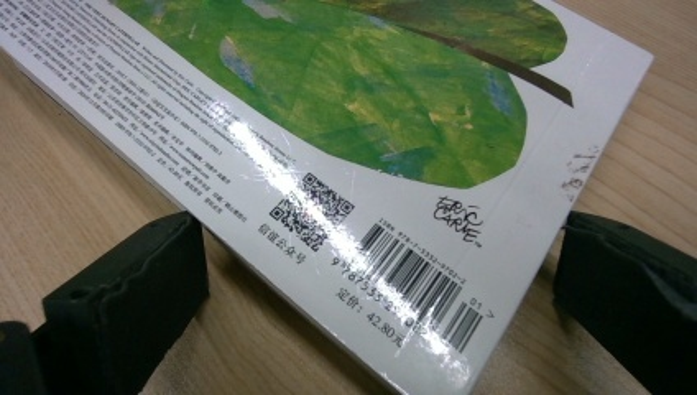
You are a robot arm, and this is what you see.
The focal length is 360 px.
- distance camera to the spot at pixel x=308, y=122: 8.9 cm.
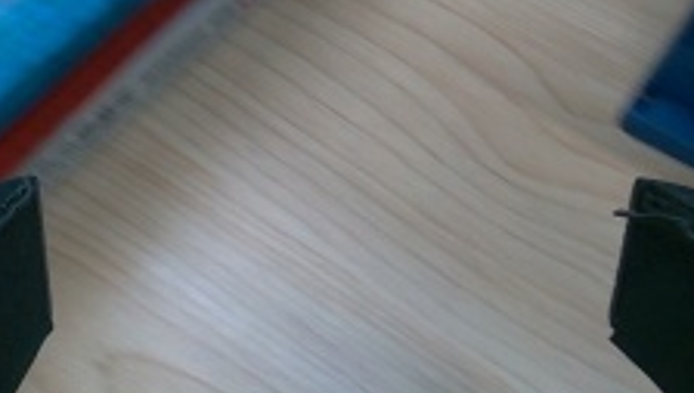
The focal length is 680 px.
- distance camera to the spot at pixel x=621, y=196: 16.8 cm.
